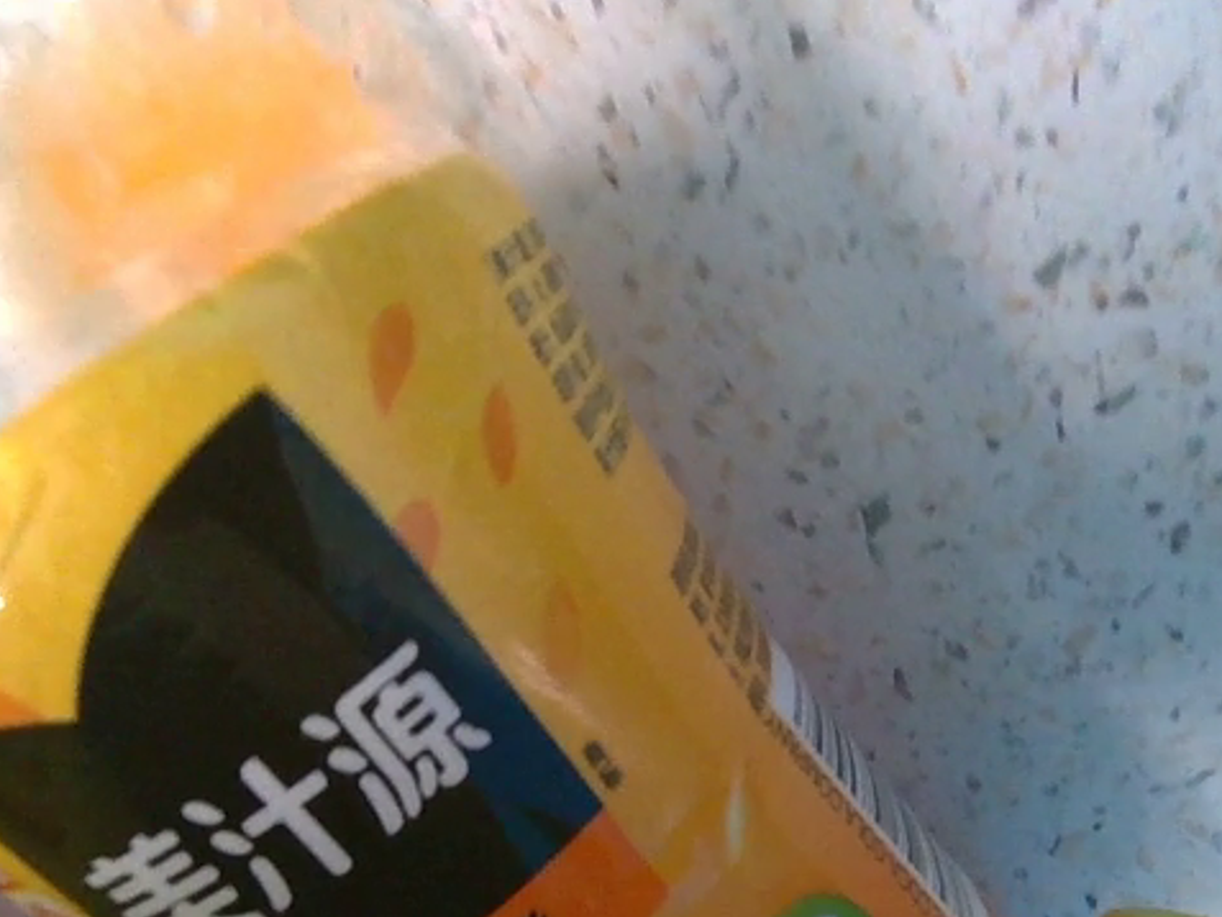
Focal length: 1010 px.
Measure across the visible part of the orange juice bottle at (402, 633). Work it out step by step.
Physical size: about 5.1 cm
Endpoints: (14, 893), (657, 463)
Apparent size = sqrt((657 - 14)^2 + (893 - 463)^2) = 774 px
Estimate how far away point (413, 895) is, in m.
0.063
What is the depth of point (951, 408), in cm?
10.8
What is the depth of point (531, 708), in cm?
6.4
